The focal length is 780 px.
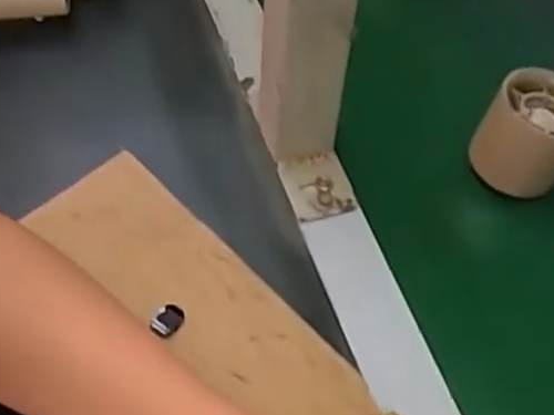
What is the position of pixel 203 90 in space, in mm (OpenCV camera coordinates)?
(-50, -79, 520)

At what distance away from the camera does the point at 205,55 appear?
0.536 metres

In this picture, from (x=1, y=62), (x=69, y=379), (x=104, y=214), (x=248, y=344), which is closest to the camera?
(x=69, y=379)

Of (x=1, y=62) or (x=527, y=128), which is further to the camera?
(x=1, y=62)

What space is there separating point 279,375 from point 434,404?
0.127 meters

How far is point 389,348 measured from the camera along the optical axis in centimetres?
48.0

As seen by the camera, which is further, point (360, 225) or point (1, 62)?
point (1, 62)

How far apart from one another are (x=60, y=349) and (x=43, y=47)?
27.7 cm

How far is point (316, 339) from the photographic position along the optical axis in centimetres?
41.4

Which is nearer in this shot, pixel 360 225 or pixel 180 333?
pixel 180 333

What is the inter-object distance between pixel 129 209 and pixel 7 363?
127mm

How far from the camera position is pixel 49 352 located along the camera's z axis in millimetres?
342

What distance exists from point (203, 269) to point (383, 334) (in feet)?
0.404

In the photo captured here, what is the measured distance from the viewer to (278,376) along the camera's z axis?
40.2 cm

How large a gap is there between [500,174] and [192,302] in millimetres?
199

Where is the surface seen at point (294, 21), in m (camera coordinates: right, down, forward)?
(0.009, -0.093, 0.386)

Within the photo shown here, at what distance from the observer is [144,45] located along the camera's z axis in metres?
0.546

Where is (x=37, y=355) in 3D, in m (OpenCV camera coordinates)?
(-0.107, 0.066, 0.345)

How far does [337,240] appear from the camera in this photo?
1.515 feet

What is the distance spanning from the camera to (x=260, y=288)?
42.6 centimetres

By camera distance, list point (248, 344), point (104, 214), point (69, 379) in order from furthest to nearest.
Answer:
1. point (104, 214)
2. point (248, 344)
3. point (69, 379)

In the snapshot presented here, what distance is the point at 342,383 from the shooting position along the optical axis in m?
0.401

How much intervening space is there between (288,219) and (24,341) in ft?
0.554
